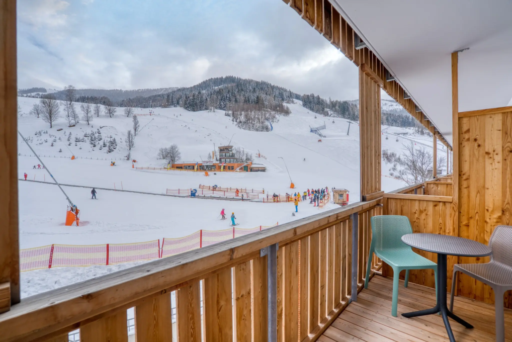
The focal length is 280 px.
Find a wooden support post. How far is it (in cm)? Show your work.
Location: (455, 156)
Opposite edges: (455, 52), (457, 292)
Span in pixels = √((457 - 455)² + (292 - 52)²) = 240 px
True span ≈ 228.0 cm
Depth = focal length × true span / span in pixels = 280 × 228.0 / 240 = 266.0 cm
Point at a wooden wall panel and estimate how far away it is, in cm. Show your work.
Location: (370, 131)
Opposite edges: (366, 49), (371, 193)
Span in pixels = √((371 - 366)² + (193 - 49)²) = 144 px
True span ≈ 153.6 cm
Depth = focal length × true span / span in pixels = 280 × 153.6 / 144 = 298.7 cm
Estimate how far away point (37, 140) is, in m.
1.06
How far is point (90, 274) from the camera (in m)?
1.14
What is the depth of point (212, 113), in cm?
155.7
